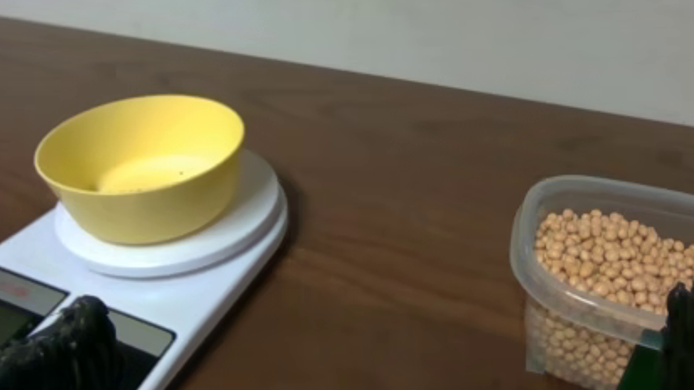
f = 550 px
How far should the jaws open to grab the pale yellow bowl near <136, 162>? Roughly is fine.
~11 centimeters.
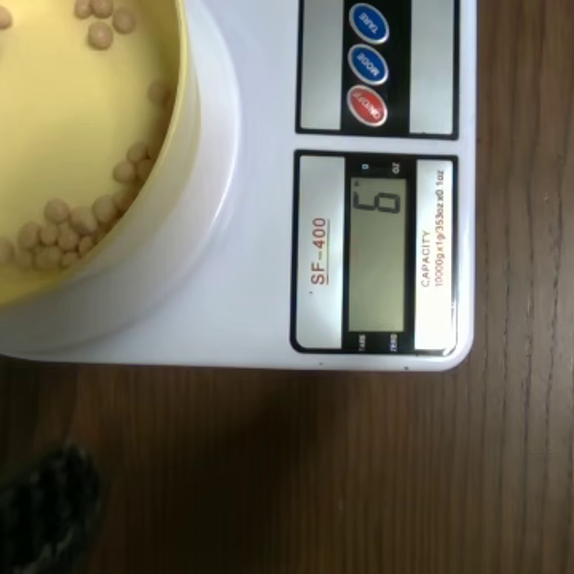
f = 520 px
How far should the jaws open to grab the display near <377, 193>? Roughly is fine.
~2 centimeters.
